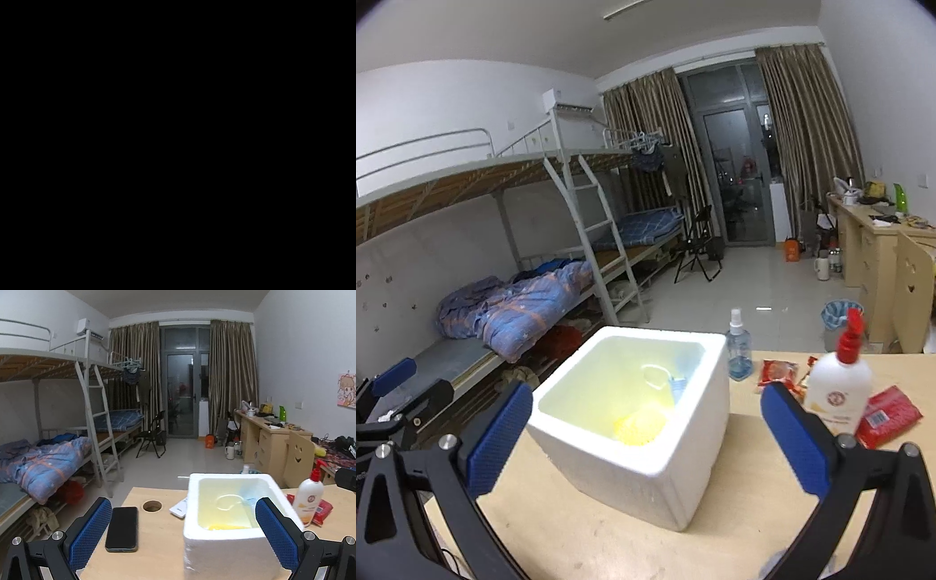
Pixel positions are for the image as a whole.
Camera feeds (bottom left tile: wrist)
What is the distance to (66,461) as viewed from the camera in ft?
3.722

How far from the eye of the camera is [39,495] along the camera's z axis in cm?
82.0

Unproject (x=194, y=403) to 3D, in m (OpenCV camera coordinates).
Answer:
(0.371, -0.696, 3.768)

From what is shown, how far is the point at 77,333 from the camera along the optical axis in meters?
2.341

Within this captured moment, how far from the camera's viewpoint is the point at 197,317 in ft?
10.479

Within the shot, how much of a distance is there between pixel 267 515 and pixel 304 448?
3.594 feet

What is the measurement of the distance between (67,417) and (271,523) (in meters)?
3.058

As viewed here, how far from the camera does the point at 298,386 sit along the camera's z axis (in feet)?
5.766

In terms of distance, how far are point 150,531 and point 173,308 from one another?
13.721 ft

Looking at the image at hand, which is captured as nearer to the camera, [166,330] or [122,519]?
[122,519]

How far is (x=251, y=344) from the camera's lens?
3.159 meters

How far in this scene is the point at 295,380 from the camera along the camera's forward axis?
1818 mm

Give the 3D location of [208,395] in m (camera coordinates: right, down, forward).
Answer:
(0.655, -0.861, 3.585)

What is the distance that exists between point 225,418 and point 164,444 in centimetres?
135.2

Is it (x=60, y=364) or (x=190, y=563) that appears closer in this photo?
(x=190, y=563)

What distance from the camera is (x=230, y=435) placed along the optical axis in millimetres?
3081

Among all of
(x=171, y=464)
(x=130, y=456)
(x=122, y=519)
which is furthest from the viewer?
(x=130, y=456)
